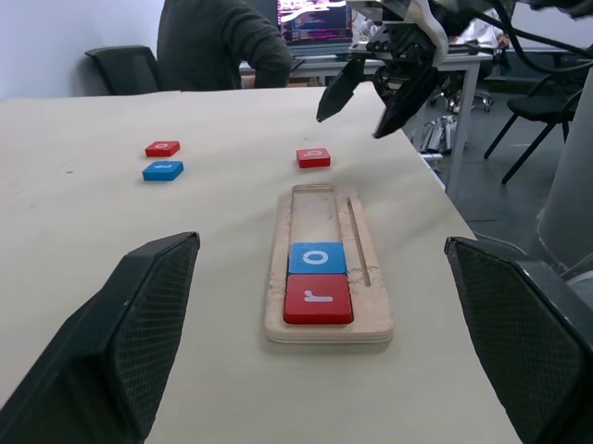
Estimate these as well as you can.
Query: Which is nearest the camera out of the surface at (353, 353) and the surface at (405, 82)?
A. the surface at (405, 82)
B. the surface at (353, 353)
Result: B.
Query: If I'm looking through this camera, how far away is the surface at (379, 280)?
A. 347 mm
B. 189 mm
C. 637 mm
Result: B.
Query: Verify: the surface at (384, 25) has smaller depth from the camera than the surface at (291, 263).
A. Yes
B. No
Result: B.
